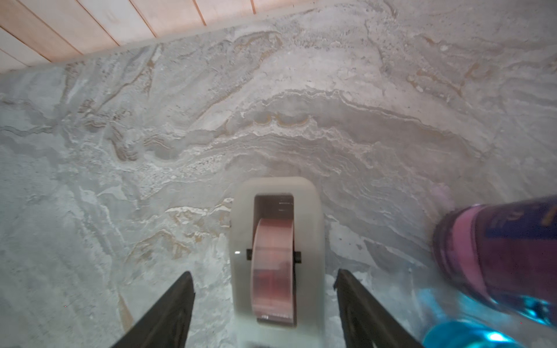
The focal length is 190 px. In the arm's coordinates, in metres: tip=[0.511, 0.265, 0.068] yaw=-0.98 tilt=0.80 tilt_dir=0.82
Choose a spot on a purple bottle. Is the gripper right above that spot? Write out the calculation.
Purple bottle: at (494, 243)
Spot straight below the gripper: (268, 282)
Gap right in the picture: about 0.107 m
Gap up in the picture: about 0.017 m
Picture right, in the arm's axes = (cos(yaw), sin(yaw)) = (cos(-0.98), sin(-0.98)) = (0.557, -0.830)
Picture up, in the arm's axes = (-sin(yaw), cos(yaw)) = (0.830, 0.557)
Move = gap right * picture right + gap up * picture up = 0.107 * (0.557, -0.830) + 0.017 * (0.830, 0.557) = (0.074, -0.079) m
Goal = tip + move = (0.511, 0.265) + (0.074, -0.079) = (0.585, 0.186) m
Length of the move = sqrt(0.074^2 + (-0.079)^2) = 0.108 m
Lined up (within 0.02 m)? 0.108 >= 0.02, so no
